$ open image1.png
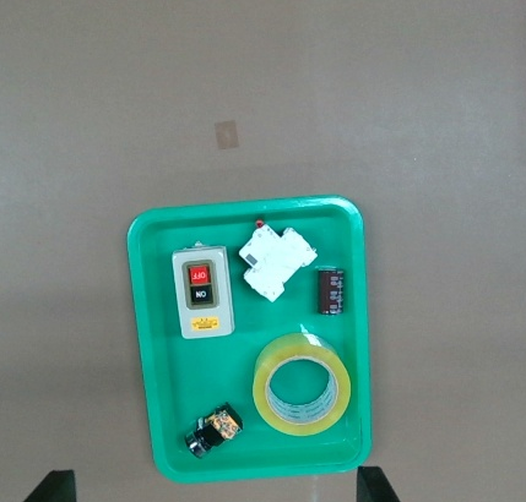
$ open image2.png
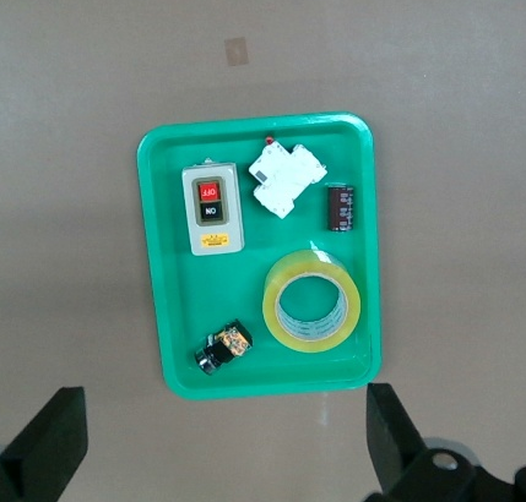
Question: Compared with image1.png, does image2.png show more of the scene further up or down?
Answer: down

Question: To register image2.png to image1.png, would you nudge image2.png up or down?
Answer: down

